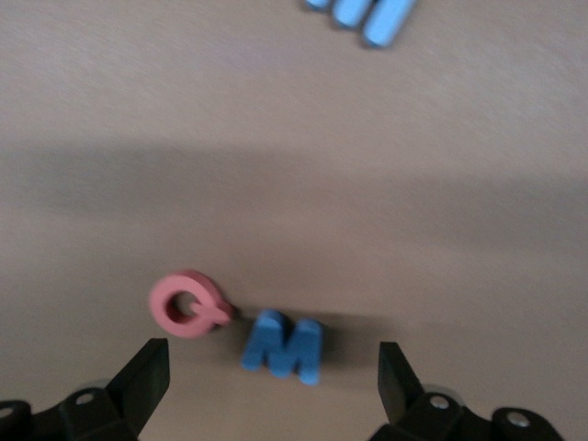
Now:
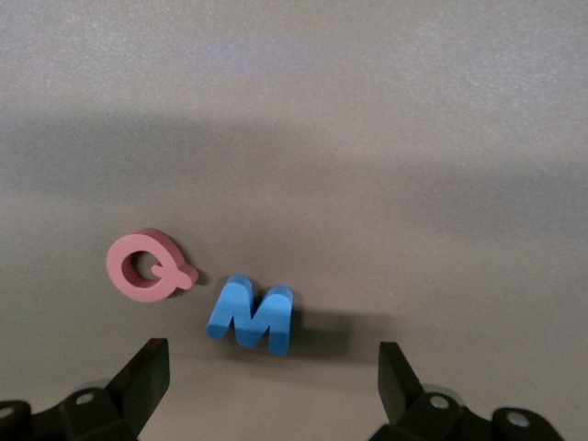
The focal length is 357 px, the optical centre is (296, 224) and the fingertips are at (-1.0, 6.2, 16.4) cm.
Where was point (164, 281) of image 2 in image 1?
[203, 318]
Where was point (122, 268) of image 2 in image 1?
[164, 306]
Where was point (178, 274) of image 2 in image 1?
[215, 311]
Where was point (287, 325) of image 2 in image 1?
[314, 354]
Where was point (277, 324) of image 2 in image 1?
[306, 354]
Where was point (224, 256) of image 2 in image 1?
[251, 287]
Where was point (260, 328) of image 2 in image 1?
[291, 359]
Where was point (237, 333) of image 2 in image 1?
[271, 365]
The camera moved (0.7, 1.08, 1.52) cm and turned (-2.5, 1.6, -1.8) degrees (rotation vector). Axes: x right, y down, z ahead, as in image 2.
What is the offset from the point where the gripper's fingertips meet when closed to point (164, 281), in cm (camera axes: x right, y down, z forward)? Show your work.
Same point in image 1: (203, 318)
Lens distortion: small
Corrected for the turn = (203, 318) rotated by (2.5, -1.6, 1.8) degrees = (191, 299)
Parallax in x = 191 − 164 = 27 px
Pixels from centre = 191 − 296 = -105 px
Depth = (focal length × move right − pixels from centre × move ahead) ÷ parallax = (357 × 0.7 − (-105) × 1.52) ÷ 27 = (249.9 − (-159.6)) ÷ 27 = 409.5 ÷ 27 = 15.2 cm
Right of the camera = (x − centre x) × depth ÷ focal length = (164 − 296) × 15.2 ÷ 357 = -5.6 cm
Down from the camera = (y − centre y) × depth ÷ focal length = (281 − 224) × 15.2 ÷ 357 = 2.4 cm
Offset = (right, down, depth) − fingertips = (-5.6, 2.4, 15.2) − (-1.0, 6.2, 16.4) = (-4.6, -3.8, -1.2) cm
Would the fingertips close on that exact spot? no
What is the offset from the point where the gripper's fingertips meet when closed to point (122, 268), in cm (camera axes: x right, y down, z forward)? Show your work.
Same point in image 1: (164, 306)
Lens distortion: small
Corrected for the turn = (164, 306) rotated by (2.5, -1.6, 1.8) degrees = (151, 286)
Parallax in x = 151 − 122 = 29 px
Pixels from centre = 151 − 296 = -145 px
Depth = (focal length × move right − pixels from centre × move ahead) ÷ parallax = (357 × 0.7 − (-145) × 1.52) ÷ 29 = (249.9 − (-220.4)) ÷ 29 = 470.3 ÷ 29 = 16.2 cm
Right of the camera = (x − centre x) × depth ÷ focal length = (122 − 296) × 16.2 ÷ 357 = -7.9 cm
Down from the camera = (y − centre y) × depth ÷ focal length = (268 − 224) × 16.2 ÷ 357 = 2.0 cm
Offset = (right, down, depth) − fingertips = (-7.9, 2.0, 16.2) − (-1.0, 6.2, 16.4) = (-6.9, -4.2, -0.2) cm
Would the fingertips close on that exact spot? no
